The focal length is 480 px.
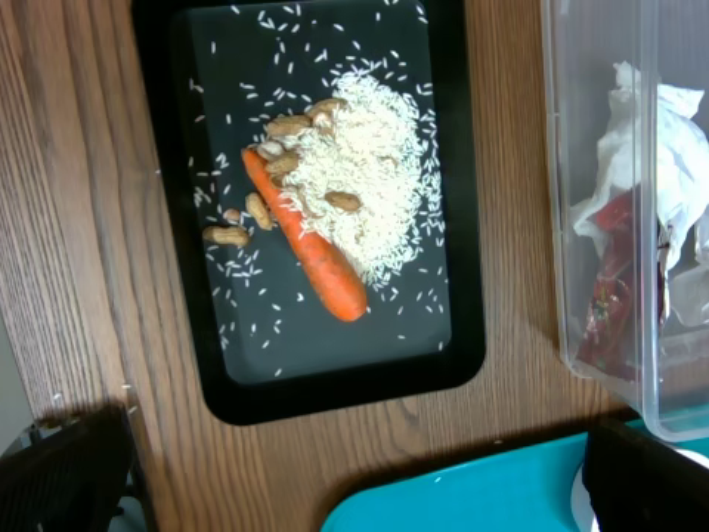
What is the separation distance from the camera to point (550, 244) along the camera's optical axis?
356 millimetres

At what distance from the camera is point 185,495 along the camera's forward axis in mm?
347

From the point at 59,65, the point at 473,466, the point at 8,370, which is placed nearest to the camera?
the point at 59,65

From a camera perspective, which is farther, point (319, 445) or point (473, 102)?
point (319, 445)

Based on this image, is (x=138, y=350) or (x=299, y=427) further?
(x=299, y=427)

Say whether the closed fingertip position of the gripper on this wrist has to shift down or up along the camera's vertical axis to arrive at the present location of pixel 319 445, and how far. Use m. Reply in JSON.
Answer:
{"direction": "down", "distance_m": 0.100}

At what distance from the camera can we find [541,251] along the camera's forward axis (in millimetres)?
357

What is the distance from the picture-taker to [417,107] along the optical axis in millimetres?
320

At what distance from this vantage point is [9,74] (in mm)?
281

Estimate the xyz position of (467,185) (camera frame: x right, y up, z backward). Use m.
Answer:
(0.079, 0.056, -0.335)

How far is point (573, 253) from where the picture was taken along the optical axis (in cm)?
34.7

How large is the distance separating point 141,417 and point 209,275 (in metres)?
0.112

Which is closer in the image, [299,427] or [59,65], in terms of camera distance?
[59,65]

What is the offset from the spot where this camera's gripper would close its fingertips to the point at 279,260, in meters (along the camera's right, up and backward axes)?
(-0.050, 0.037, -0.229)

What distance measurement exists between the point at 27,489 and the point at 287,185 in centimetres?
24.4

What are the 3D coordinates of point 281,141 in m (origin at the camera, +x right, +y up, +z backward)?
(-0.045, 0.077, -0.298)

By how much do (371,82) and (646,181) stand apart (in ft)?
0.566

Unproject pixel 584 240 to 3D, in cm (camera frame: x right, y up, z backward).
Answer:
(16.4, 1.8, -34.0)

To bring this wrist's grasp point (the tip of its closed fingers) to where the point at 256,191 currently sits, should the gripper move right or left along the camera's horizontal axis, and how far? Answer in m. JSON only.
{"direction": "left", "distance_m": 0.064}

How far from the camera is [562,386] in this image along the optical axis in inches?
14.97

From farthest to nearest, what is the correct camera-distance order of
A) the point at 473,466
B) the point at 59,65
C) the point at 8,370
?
the point at 473,466
the point at 8,370
the point at 59,65

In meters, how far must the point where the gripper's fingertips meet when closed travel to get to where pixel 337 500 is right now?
0.309

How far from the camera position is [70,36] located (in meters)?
0.282

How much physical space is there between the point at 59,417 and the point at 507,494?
1.119 feet

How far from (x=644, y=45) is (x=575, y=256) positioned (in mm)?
150

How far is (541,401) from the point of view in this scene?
380 millimetres
